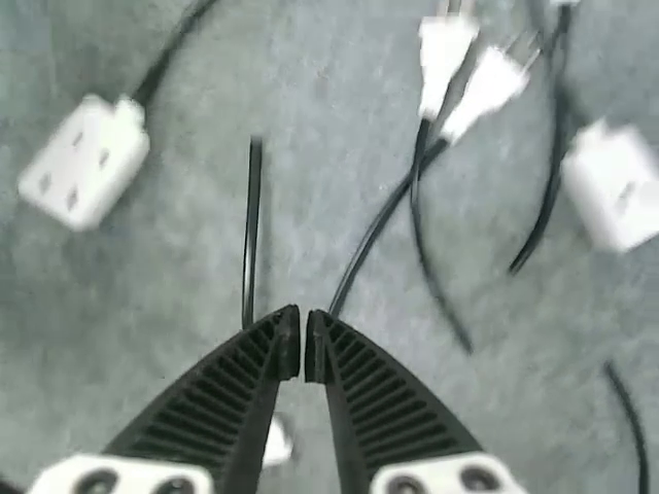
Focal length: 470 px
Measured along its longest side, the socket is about 6 centimeters.
